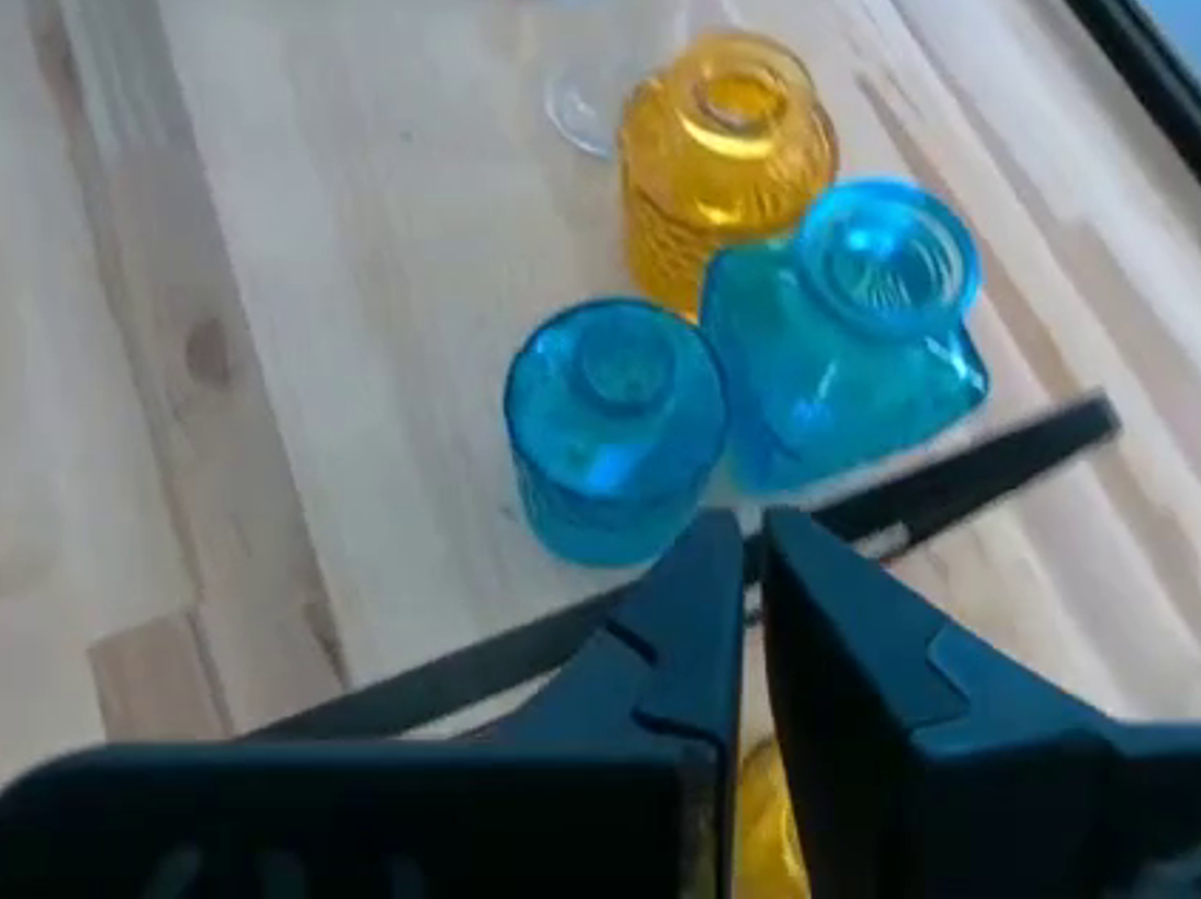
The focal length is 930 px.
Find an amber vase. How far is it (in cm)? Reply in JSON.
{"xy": [729, 157], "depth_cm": 28.3}
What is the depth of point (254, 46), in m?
0.39
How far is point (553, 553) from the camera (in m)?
0.32
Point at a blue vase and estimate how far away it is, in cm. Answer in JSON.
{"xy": [838, 300], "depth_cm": 23.4}
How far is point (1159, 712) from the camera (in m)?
0.37
